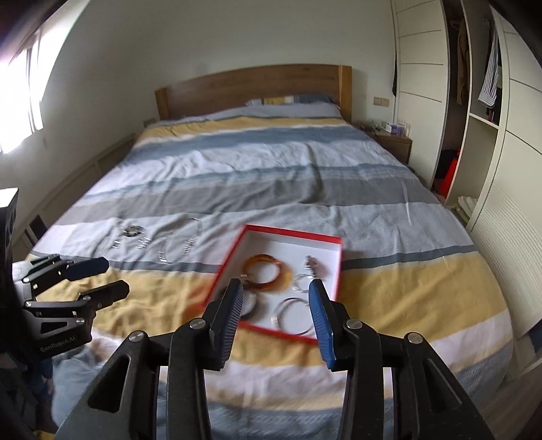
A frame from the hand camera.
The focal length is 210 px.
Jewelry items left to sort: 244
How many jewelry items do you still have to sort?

244 items

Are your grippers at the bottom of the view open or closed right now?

They are open

depth check: the point at (258,376) beyond the wooden headboard at (250,88)?

No

Guess how far the nightstand at (393,139) is from the lens.

1.44 m

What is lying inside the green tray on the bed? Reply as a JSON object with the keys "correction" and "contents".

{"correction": "The tray is red with a white inside, not green", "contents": "several ring-shaped items that look like bangles or bracelets"}

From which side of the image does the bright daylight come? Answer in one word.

Left

Now determine: the point at (383,256) or the point at (183,145), which is farther from the camera?

The point at (183,145)

